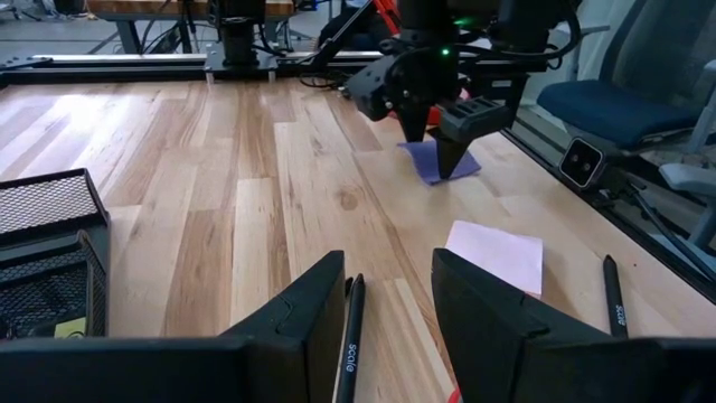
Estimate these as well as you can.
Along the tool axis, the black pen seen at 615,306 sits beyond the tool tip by 13.3 cm.
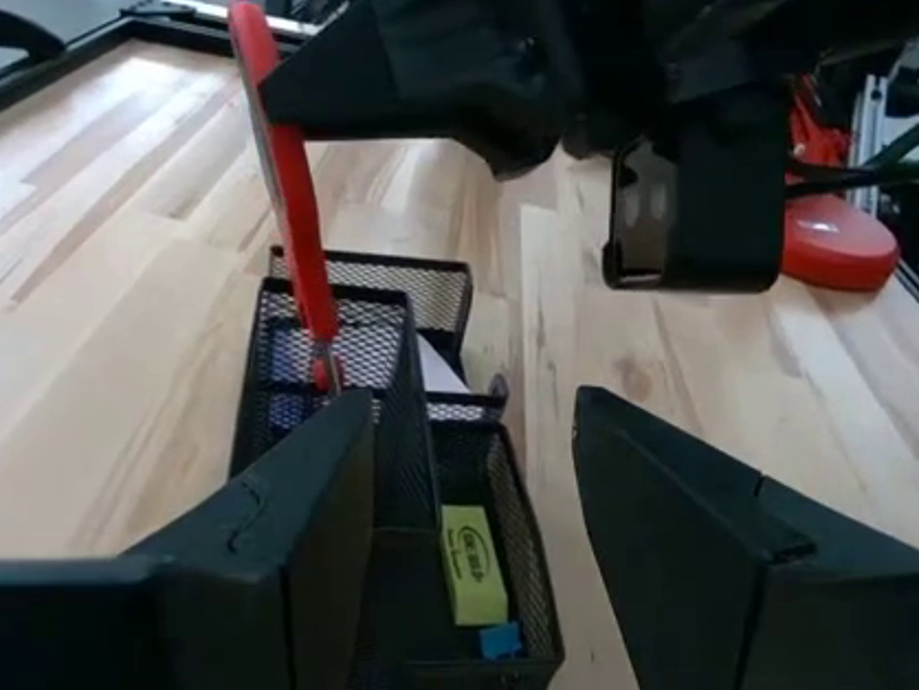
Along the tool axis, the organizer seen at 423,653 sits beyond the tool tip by 9.7 cm.
